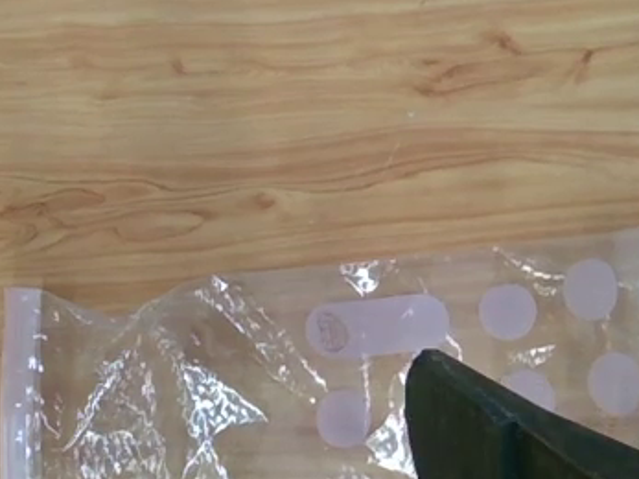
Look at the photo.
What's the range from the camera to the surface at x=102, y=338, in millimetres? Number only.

374

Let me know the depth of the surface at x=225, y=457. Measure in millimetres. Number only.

365

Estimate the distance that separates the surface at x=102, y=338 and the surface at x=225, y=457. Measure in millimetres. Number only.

82

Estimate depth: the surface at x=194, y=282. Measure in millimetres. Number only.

381

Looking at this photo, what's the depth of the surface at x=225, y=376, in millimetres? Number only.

372

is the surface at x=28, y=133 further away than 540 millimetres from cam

No.

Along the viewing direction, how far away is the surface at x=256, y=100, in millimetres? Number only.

400

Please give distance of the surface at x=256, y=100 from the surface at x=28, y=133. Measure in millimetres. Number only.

119

